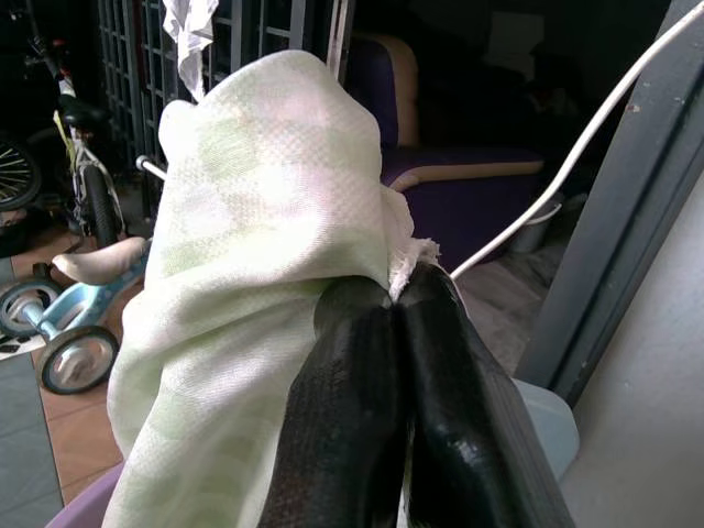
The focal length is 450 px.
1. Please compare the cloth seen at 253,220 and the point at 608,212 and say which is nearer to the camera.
the cloth seen at 253,220
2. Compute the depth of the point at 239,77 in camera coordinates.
about 90mm
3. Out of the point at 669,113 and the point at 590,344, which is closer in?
the point at 669,113
